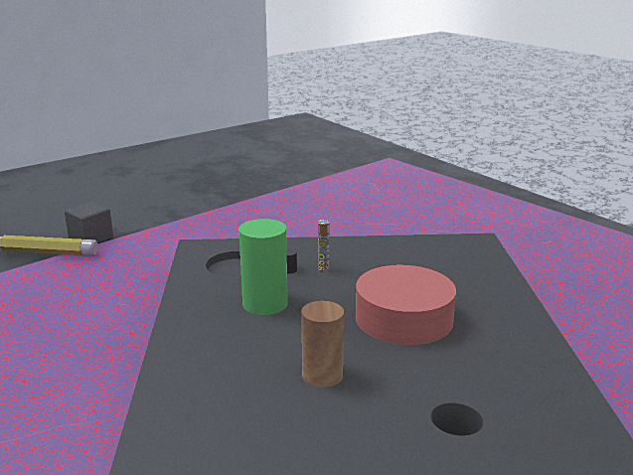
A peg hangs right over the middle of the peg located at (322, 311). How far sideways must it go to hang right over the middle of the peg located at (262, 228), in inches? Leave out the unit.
2.6

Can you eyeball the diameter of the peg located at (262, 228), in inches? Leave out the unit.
0.9

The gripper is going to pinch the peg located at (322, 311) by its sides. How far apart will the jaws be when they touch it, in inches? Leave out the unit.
0.7

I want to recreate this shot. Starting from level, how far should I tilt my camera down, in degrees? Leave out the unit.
24

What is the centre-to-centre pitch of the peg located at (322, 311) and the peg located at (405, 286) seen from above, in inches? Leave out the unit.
2.4

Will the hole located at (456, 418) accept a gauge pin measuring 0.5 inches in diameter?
yep

